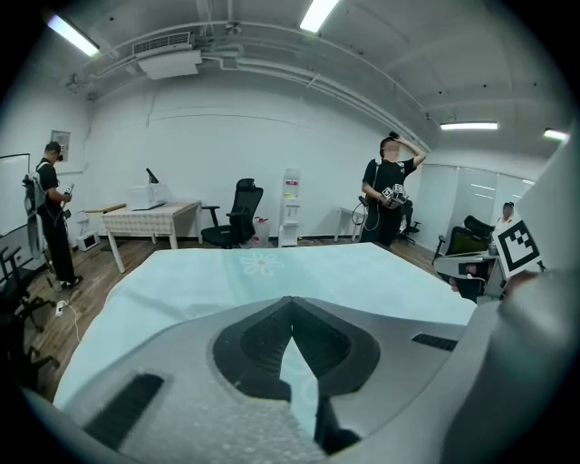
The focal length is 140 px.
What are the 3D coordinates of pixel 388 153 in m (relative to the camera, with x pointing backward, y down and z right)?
(-1.076, -0.761, 0.962)

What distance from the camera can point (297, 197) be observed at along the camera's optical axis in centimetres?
223.7

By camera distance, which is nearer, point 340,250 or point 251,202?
point 340,250

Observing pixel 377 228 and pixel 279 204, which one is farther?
pixel 279 204

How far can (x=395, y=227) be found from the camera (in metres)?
1.10

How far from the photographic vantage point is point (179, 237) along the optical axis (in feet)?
6.47

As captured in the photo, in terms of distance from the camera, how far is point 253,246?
203.6 cm

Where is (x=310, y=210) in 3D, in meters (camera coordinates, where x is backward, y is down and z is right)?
(-2.539, -0.377, 0.372)

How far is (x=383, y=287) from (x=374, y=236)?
90.2cm

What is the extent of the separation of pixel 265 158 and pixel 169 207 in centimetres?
153.6

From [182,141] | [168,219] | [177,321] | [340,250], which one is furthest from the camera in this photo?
[182,141]

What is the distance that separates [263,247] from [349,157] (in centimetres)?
236.8

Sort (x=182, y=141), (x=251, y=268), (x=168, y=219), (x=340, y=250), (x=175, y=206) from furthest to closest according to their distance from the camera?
(x=182, y=141), (x=175, y=206), (x=168, y=219), (x=340, y=250), (x=251, y=268)

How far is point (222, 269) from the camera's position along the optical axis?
40.9 centimetres

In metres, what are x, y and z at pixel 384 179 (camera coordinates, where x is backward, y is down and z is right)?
(-1.076, -0.469, 0.866)

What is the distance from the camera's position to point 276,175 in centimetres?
215.9

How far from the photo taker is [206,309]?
10.30 inches

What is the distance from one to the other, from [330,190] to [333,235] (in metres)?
0.96

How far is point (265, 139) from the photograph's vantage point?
6.308 feet

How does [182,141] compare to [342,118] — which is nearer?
[182,141]

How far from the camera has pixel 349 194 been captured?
2.67m

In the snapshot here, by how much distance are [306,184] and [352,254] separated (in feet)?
6.48

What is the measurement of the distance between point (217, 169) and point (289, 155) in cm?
116.9
